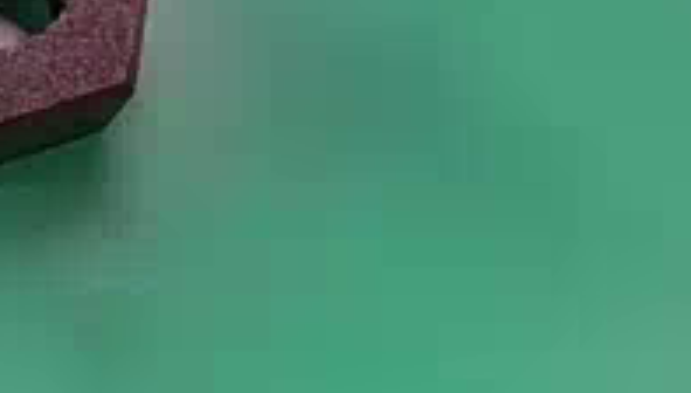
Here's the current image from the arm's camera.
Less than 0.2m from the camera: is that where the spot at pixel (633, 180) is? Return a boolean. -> False
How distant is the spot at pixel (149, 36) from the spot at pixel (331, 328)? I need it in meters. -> Approximately 0.113m.
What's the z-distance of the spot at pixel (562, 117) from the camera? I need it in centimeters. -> Approximately 32.0cm.
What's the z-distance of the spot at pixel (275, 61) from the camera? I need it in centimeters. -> Approximately 26.2cm.
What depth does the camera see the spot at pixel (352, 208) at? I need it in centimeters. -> Approximately 26.9cm.
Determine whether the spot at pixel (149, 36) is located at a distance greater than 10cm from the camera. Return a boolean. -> True
